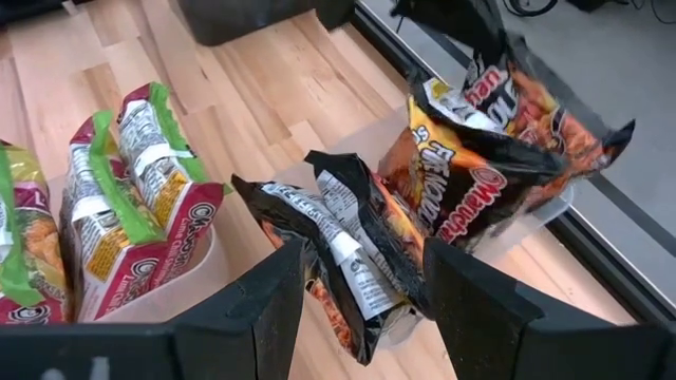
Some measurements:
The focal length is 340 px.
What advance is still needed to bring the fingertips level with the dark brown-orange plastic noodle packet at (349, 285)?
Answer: 4.5 cm
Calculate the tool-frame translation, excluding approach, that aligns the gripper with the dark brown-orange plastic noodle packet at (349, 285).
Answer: left: 0.5 cm, down: 4.5 cm
